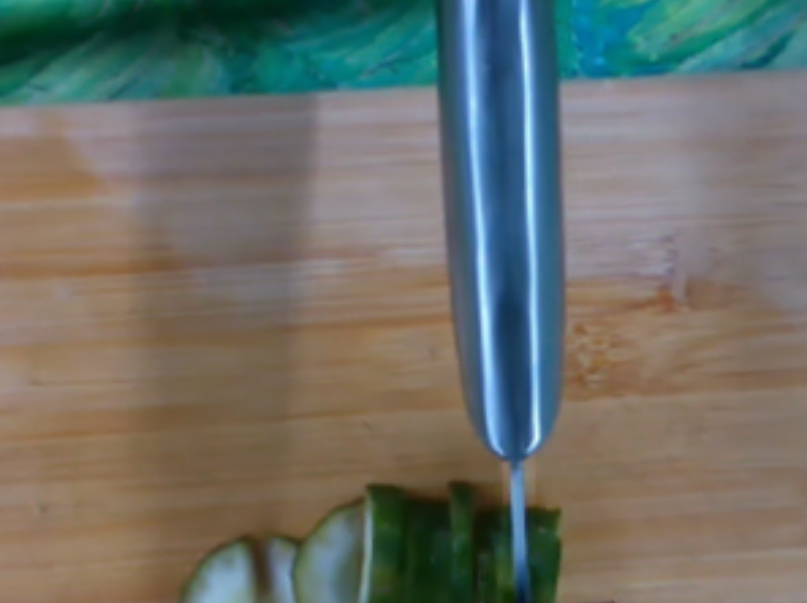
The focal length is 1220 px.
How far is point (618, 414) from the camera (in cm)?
29.9
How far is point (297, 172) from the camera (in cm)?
29.3
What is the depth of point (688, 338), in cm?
29.8
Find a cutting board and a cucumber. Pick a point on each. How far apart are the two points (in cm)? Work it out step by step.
Cutting board: at (99, 300), depth: about 29.2 cm
Cucumber: at (335, 547), depth: about 29.2 cm
Difference in the image plane: about 8.1 cm
Depth difference = 29.2 - 29.2 = 0.0 cm
Straight-line distance = sqrt(difference in the image plane^2 + depth difference^2) = sqrt(8.1^2 + 0.0^2) = 8.1 cm
